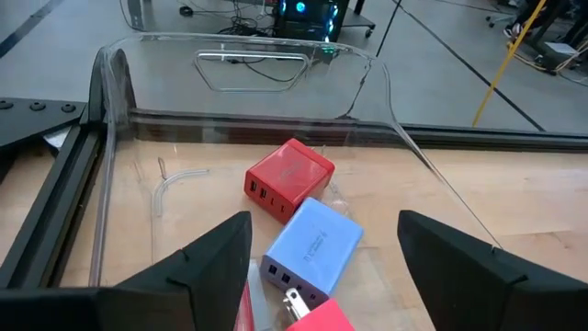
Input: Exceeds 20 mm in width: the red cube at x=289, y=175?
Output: yes
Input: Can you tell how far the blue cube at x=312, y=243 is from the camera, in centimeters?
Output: 18.7 cm
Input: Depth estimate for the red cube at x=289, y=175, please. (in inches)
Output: 8.9 in
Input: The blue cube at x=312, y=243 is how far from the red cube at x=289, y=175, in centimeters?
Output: 5.9 cm
